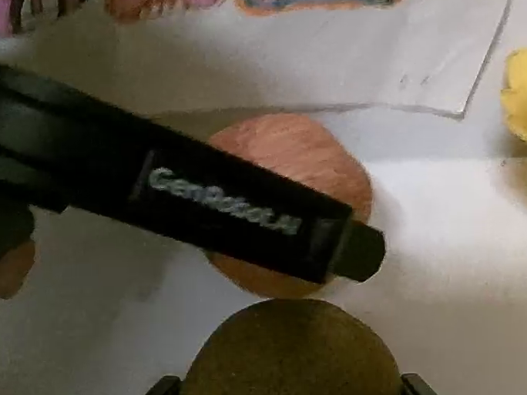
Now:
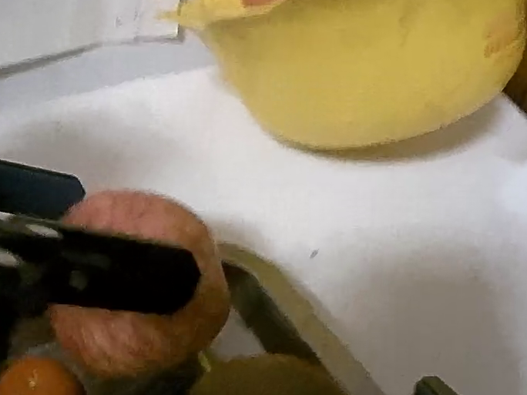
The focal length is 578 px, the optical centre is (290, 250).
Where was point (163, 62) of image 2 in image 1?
[437, 141]
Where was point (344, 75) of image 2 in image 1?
out of view
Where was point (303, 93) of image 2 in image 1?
out of view
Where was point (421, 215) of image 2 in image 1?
out of view
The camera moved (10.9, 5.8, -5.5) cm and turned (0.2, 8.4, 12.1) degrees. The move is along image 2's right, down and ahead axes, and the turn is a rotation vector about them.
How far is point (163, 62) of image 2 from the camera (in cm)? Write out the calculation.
In image 1: (437, 141)
Lens distortion: too large to triangulate
Depth by eye ~ 37.5 cm
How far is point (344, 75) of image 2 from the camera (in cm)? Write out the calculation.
In image 1: out of view, so can't triangulate
Depth by eye ~ 24.2 cm
